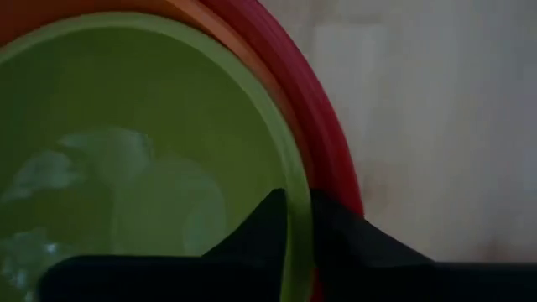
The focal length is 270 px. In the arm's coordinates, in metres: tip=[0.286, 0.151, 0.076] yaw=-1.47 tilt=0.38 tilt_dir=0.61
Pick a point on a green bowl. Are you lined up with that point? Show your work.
Green bowl: pixel (149, 151)
Going straight down, the gripper lands at: (297, 198)
Gap right in the image ≈ -0.083 m
Gap up in the image ≈ 0.017 m
Image right, in the arm's axes = (cos(yaw), sin(yaw)) = (cos(-1.47), sin(-1.47)) = (0.101, -0.995)
Image up, in the arm's axes = (-sin(yaw), cos(yaw)) = (0.995, 0.101)
Move = gap right × image right + gap up × image up = -0.083 × (0.101, -0.995) + 0.017 × (0.995, 0.101) = (0.009, 0.084) m
Goal = tip + move = (0.286, 0.151) + (0.009, 0.084) = (0.295, 0.235) m
Distance to move = √(0.009² + 0.084²) = 0.084 m
Lined up (within 0.02 m)? 0.084 ≥ 0.02, so no
